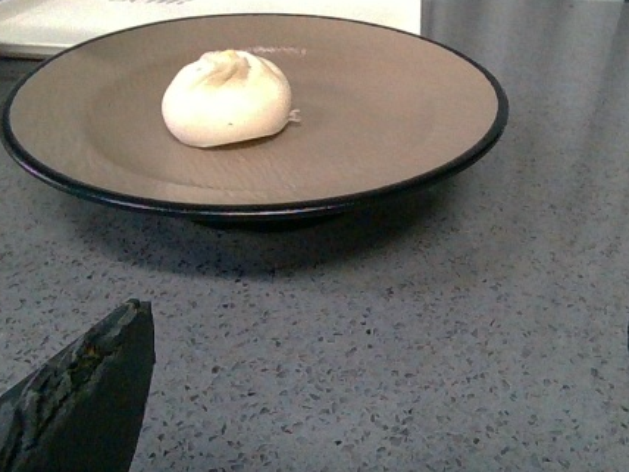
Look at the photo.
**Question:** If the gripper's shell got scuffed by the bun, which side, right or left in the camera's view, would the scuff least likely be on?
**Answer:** right

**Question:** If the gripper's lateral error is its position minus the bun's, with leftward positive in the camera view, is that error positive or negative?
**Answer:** negative

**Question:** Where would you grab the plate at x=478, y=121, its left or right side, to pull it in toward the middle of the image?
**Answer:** left

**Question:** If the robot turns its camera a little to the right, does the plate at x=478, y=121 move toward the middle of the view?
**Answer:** yes

